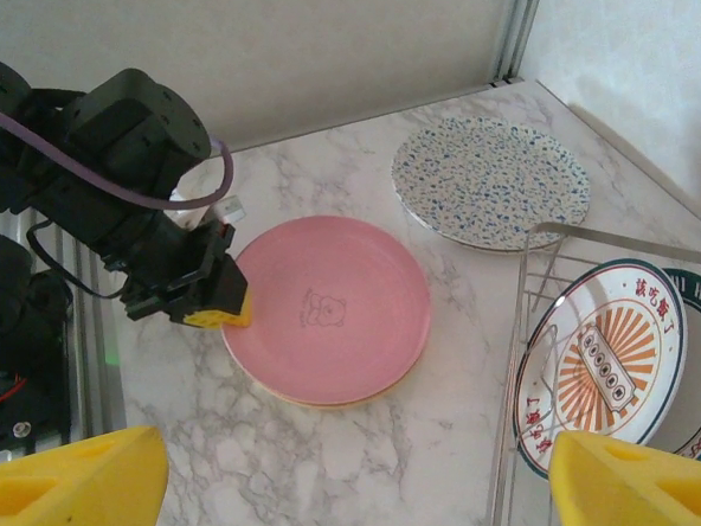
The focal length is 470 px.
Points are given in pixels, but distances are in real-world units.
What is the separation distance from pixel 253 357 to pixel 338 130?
1.319ft

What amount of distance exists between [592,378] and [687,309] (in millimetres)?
83

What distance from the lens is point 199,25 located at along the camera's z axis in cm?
60.1

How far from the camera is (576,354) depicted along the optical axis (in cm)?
38.6

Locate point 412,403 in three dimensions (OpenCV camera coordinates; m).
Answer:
(0.059, 0.133, 0.438)

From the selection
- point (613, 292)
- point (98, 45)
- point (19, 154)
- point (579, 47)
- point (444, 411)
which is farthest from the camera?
point (579, 47)

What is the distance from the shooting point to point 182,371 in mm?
461

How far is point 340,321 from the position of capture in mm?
453

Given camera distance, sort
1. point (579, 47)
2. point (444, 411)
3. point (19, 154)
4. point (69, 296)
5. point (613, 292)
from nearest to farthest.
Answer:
point (19, 154)
point (613, 292)
point (444, 411)
point (69, 296)
point (579, 47)

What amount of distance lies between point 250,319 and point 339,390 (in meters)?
0.111

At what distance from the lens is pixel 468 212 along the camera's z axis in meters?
0.573

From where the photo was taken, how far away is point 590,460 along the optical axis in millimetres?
78

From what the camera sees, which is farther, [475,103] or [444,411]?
[475,103]

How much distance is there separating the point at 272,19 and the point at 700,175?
1.912 ft

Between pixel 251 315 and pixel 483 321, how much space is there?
241mm

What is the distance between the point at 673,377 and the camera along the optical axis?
272mm

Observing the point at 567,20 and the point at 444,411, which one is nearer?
the point at 444,411

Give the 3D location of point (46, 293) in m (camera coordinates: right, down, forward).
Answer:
(-0.307, 0.031, 0.470)

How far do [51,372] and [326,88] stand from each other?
1.774ft

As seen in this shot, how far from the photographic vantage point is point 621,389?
1.052ft

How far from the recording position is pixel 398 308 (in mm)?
453

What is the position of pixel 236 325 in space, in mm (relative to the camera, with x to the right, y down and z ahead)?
(-108, 59, 441)

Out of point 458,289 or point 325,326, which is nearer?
point 325,326
